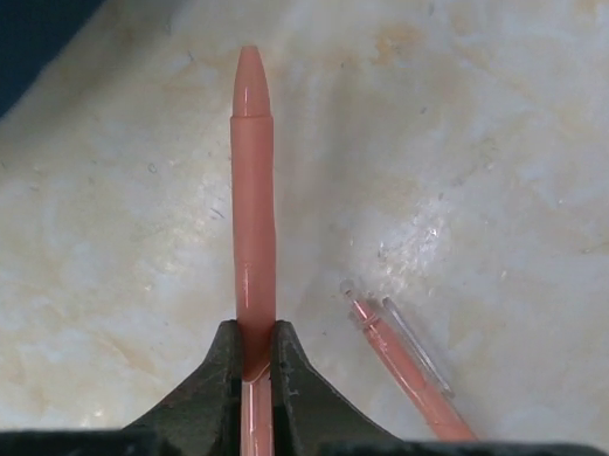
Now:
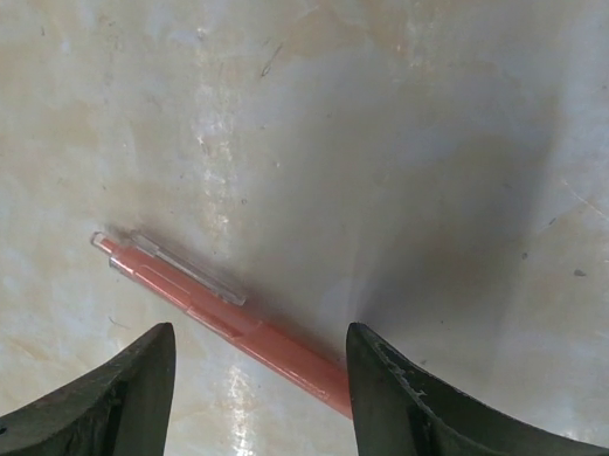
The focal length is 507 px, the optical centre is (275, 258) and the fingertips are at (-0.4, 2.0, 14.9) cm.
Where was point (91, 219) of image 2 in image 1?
[342, 272]
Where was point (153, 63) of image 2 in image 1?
[508, 195]
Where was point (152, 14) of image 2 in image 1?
[533, 165]
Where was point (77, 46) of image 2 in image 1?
[449, 142]
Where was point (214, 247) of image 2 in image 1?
[452, 344]
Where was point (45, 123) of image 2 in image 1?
[360, 174]
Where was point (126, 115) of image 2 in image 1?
[453, 217]
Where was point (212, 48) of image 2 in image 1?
[563, 213]
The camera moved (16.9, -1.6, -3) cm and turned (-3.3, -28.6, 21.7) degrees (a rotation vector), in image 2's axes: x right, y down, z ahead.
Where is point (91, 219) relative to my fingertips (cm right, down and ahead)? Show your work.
In image 1: (342, 272)
Lens distortion: small
With the camera's turn undone = (342, 272) rotated by (3.3, 28.6, -21.7) degrees = (632, 155)
Disparity in x = 632 − 91 = 541 px
Pixels from centre = 632 − 275 = 357 px
Depth = (focal length × move right − pixels from centre × move ahead) / disparity = (507 × 16.9 − 357 × (-3)) / 541 = (8568.3 − (-1071)) / 541 = 9639.3 / 541 = 17.8 cm
Right of the camera = (x − centre x) × depth / focal length = (91 − 275) × 17.8 / 507 = -6.5 cm
Down from the camera = (y − centre y) × depth / focal length = (219 − 258) × 17.8 / 507 = -1.4 cm
From the fingertips = (right, down, depth) − fingertips = (-6.5, -1.4, 17.8) − (-0.4, 2.0, 14.9) = (-6.1, -3.4, 2.9) cm
Between the fingers? no
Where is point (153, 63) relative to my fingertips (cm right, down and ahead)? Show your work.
In image 1: (508, 195)
Lens distortion: small
With the camera's turn undone = (508, 195) rotated by (3.3, 28.6, -21.7) degrees = (874, -61)
Disparity in x = 874 − 153 = 721 px
Pixels from centre = 874 − 275 = 599 px
Depth = (focal length × move right − pixels from centre × move ahead) / disparity = (507 × 16.9 − 599 × (-3)) / 721 = (8568.3 − (-1797)) / 721 = 10365.3 / 721 = 14.4 cm
Right of the camera = (x − centre x) × depth / focal length = (153 − 275) × 14.4 / 507 = -3.5 cm
Down from the camera = (y − centre y) × depth / focal length = (63 − 258) × 14.4 / 507 = -5.5 cm
From the fingertips = (right, down, depth) − fingertips = (-3.5, -5.5, 14.4) − (-0.4, 2.0, 14.9) = (-3.1, -7.5, -0.5) cm
Between the fingers? no
